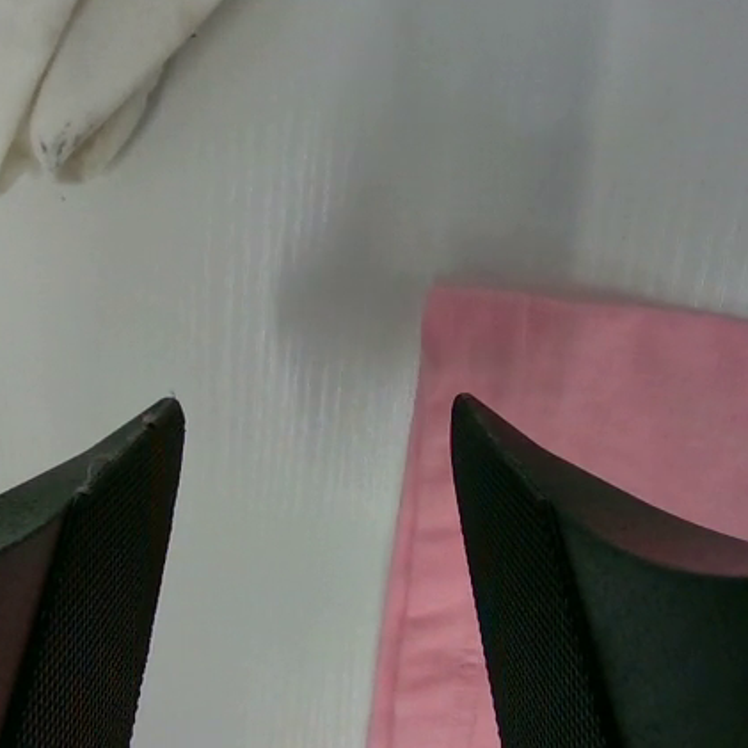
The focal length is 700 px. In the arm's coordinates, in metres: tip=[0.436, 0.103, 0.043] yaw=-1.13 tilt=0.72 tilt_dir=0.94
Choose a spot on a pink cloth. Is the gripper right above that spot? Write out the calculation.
Pink cloth: pixel (736, 423)
Where the gripper would land: (358, 367)
Error right in the image ≈ 0.085 m
Error up in the image ≈ -0.003 m
Image right, in the arm's axes = (cos(yaw), sin(yaw)) = (cos(-1.13), sin(-1.13)) = (0.427, -0.904)
Image up, in the arm's axes = (-sin(yaw), cos(yaw)) = (0.904, 0.427)
Move = error right * image right + error up * image up = 0.085 * (0.427, -0.904) + (-0.003) * (0.904, 0.427) = (0.034, -0.078) m
New position = tip + move = (0.436, 0.103) + (0.034, -0.078) = (0.470, 0.025) m
Distance to move = sqrt(0.034^2 + (-0.078)^2) = 0.085 m
Lined up (within 0.02 m)? 0.085 >= 0.02, so no
